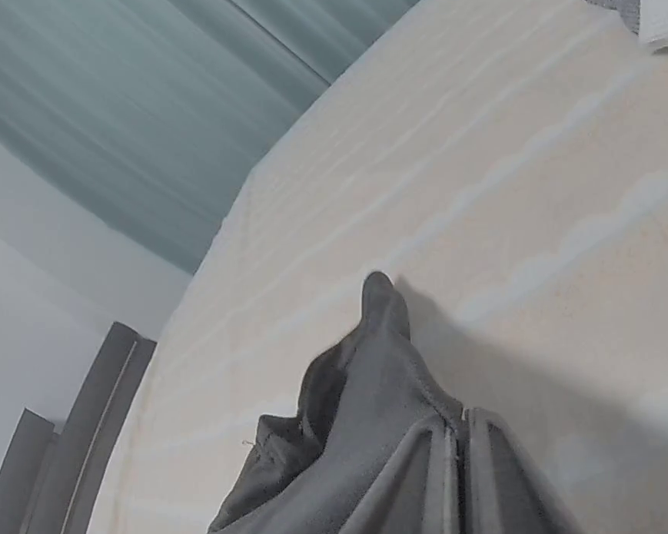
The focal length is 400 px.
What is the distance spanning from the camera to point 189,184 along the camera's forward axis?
2.048 metres

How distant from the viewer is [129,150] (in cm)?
194.7

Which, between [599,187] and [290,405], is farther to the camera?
[290,405]

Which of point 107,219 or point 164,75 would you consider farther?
point 107,219

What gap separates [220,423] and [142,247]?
248.6cm

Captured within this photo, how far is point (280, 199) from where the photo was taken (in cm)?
68.0

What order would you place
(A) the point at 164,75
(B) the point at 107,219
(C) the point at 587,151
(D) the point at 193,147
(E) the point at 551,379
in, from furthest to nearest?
(B) the point at 107,219
(D) the point at 193,147
(A) the point at 164,75
(C) the point at 587,151
(E) the point at 551,379

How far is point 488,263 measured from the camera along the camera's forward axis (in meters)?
0.180

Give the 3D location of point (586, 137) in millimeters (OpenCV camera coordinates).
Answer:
(120, -62, 159)

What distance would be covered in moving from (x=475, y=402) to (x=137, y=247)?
2.746 metres

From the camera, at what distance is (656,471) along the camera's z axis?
0.079 meters

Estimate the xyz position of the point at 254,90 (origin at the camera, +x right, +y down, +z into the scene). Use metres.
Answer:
(-0.339, -0.682, 1.516)

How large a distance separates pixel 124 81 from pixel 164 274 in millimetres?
1290

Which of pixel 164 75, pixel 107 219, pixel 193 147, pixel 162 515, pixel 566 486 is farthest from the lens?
pixel 107 219

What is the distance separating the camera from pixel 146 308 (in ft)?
7.977

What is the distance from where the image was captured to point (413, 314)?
21.1 centimetres

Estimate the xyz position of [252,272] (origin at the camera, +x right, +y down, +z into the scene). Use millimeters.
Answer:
(-112, 8, 563)

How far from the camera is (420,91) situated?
403 mm

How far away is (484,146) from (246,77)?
1480 mm

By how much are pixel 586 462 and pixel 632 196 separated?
0.330 feet

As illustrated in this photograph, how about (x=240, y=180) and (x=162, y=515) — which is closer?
(x=162, y=515)

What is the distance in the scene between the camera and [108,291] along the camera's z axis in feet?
7.603

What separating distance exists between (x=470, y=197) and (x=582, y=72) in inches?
4.07
